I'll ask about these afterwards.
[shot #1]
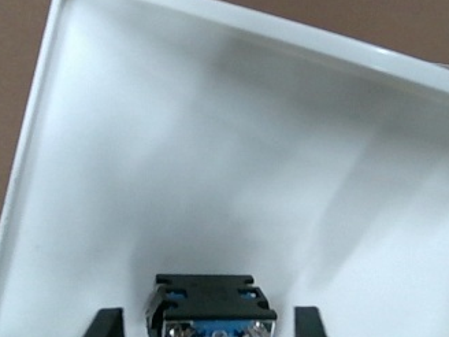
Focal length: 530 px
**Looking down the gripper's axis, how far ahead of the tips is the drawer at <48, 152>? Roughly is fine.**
15 mm

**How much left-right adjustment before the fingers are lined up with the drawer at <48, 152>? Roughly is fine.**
left 52 mm

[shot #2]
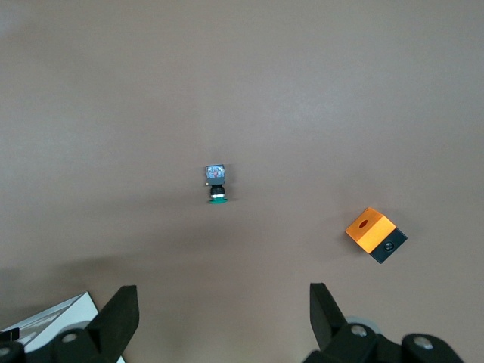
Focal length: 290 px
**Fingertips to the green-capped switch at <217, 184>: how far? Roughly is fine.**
434 mm

